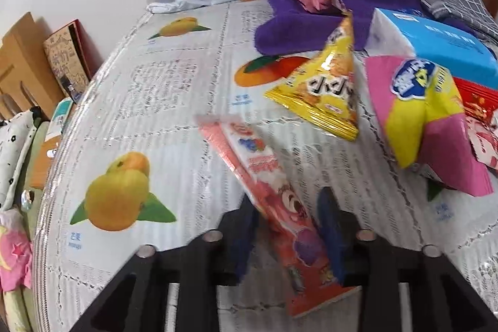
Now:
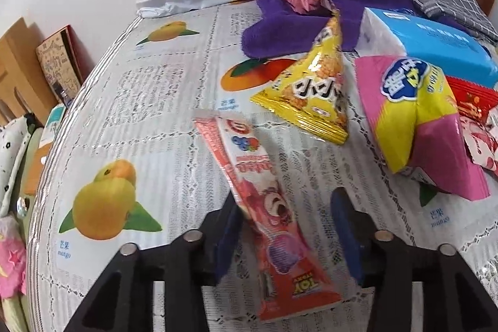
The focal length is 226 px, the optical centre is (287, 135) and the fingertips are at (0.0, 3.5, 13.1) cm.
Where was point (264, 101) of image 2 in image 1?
[278, 97]
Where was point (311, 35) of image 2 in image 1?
[323, 35]
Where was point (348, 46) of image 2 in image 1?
[358, 45]
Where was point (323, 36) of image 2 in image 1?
[337, 35]
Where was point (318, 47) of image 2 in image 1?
[332, 47]
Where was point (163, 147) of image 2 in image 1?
[177, 140]
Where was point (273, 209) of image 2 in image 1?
[291, 205]
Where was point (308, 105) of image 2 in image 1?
[321, 101]
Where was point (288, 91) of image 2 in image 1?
[302, 88]
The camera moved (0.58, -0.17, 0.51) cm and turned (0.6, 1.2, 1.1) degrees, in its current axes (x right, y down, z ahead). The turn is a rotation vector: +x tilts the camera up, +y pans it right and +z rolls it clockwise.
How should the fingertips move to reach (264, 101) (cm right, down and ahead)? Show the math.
Match in image 1: (278, 97)
Lens distortion: small
With the camera's turn undone = (278, 97) rotated by (-0.6, -1.2, -1.1) degrees = (273, 100)
Parallax in x = 273 - 264 = 9 px, too small to triangulate
Depth by eye ≈ 15.9 cm
Right of the camera = (x - centre x) * depth / focal length = (264 - 287) * 15.9 / 226 = -1.6 cm
Down from the camera = (y - centre y) * depth / focal length = (101 - 135) * 15.9 / 226 = -2.4 cm
Offset = (right, down, depth) - fingertips = (-1.6, -2.4, 15.9) - (0.0, 3.5, 13.1) = (-1.6, -5.9, 2.8) cm
Between the fingers? no
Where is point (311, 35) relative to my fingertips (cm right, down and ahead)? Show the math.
Match in image 1: (323, 35)
Lens distortion: small
With the camera's turn undone = (323, 35) rotated by (-0.6, -1.2, -1.1) degrees = (316, 37)
Parallax in x = 316 - 311 = 5 px, too small to triangulate
Depth by eye ≈ 21.2 cm
Right of the camera ≈ 2.4 cm
Down from the camera ≈ -10.1 cm
Offset = (right, down, depth) - fingertips = (2.4, -10.1, 21.2) - (0.0, 3.5, 13.1) = (2.4, -13.6, 8.1) cm
Between the fingers? no
